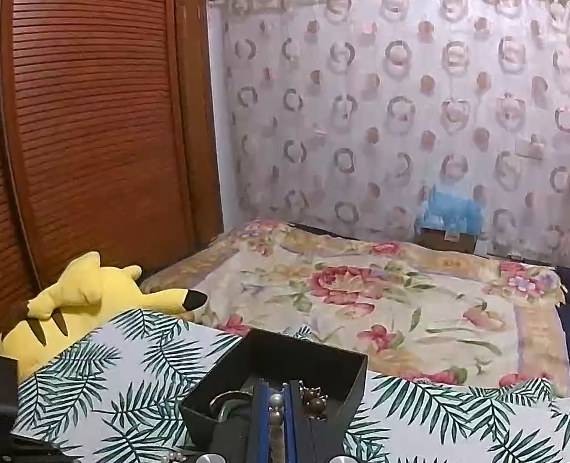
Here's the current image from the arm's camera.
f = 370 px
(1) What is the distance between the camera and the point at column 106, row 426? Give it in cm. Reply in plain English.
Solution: From the lens, the point at column 106, row 426 is about 31 centimetres away.
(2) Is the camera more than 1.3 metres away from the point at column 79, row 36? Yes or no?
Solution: No
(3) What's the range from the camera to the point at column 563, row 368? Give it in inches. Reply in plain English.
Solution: Relative to the camera, the point at column 563, row 368 sits at a depth of 27 inches.
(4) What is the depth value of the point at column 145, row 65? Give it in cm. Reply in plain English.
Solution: In this image, the depth of the point at column 145, row 65 is roughly 118 centimetres.
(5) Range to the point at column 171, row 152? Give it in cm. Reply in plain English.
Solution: The point at column 171, row 152 is at a depth of 138 centimetres.
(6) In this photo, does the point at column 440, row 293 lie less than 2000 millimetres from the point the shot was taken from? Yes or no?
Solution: Yes
